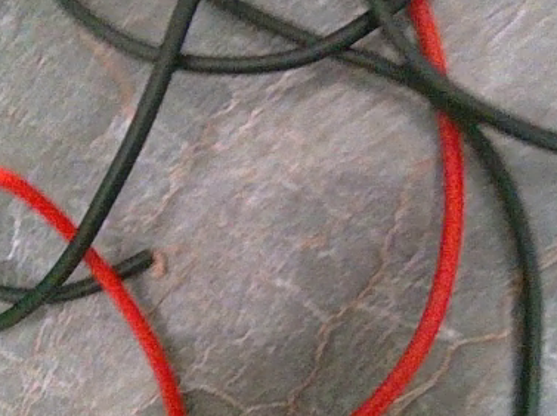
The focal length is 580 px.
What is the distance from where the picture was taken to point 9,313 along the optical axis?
108 millimetres

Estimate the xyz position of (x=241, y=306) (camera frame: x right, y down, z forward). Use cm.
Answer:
(-0.7, 1.9, 10.8)

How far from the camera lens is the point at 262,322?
10.7cm

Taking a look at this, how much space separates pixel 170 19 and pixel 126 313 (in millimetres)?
56

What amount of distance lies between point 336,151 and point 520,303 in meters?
0.042

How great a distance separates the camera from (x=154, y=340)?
0.106m

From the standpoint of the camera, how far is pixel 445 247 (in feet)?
0.336

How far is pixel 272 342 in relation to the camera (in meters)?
0.107

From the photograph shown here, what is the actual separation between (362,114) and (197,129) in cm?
3.1

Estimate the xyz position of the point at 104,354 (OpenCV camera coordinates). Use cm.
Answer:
(-3.4, 2.9, 11.0)

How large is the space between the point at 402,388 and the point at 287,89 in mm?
58

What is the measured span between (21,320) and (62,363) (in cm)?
1.2

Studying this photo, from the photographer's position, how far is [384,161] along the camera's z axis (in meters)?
0.106

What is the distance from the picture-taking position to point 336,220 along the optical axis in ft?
0.350

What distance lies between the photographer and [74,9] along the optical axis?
10.8cm

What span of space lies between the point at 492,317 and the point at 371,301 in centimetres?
2.1

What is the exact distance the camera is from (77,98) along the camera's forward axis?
0.113 m

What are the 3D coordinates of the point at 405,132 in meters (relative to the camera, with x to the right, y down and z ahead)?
(0.023, -0.013, 0.106)
